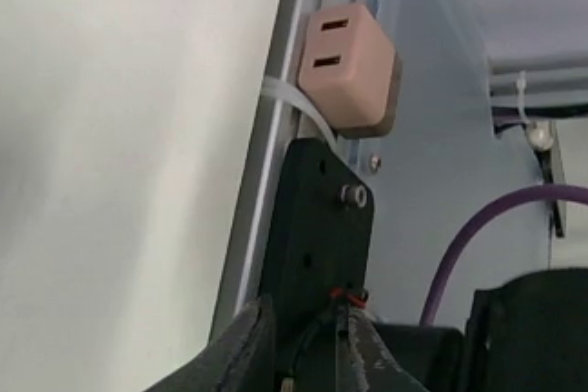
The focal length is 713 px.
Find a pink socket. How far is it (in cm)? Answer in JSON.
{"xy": [349, 66], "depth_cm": 28.0}
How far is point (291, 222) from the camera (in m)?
0.27
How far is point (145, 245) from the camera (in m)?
0.21
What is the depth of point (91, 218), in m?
0.20
